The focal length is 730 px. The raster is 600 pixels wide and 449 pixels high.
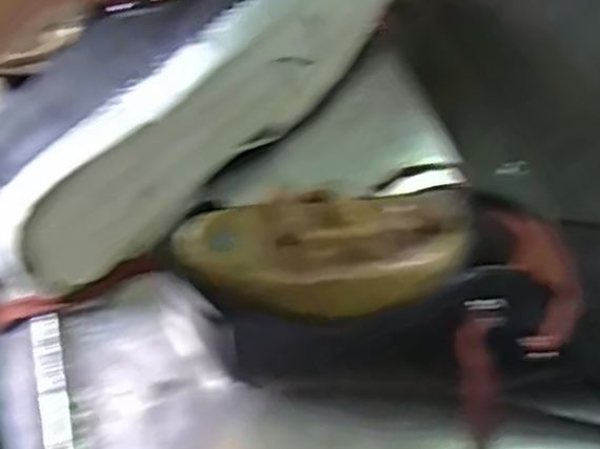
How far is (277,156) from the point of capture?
413 mm

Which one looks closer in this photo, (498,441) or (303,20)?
(498,441)

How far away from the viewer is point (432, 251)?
26.2 centimetres

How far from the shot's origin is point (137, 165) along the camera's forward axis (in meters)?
0.356

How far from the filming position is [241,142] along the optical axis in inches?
15.54

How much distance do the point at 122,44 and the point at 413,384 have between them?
0.214 meters

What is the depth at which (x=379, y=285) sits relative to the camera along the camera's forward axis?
26.9 cm

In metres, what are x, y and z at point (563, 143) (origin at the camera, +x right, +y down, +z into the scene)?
(0.167, -0.051, 0.452)

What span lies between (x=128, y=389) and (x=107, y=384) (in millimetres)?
11

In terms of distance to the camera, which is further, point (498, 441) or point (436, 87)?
point (436, 87)

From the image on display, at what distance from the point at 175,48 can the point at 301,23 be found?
0.070 metres

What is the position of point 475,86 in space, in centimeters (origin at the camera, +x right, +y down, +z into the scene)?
(12.8, -10.1, 52.5)

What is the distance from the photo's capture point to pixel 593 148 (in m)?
0.449

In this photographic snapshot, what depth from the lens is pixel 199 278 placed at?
0.932ft

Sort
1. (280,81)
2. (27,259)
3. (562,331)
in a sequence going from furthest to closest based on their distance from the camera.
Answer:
(280,81), (27,259), (562,331)

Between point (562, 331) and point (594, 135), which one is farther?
point (594, 135)

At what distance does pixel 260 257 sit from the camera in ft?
0.910

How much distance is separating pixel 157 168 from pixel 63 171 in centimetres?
5.2

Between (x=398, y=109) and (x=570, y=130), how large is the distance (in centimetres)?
11.0

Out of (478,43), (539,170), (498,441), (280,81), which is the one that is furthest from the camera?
(478,43)

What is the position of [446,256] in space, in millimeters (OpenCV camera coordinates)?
(52, 11, 258)

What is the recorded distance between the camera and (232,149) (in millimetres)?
392

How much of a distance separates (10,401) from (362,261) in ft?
0.671
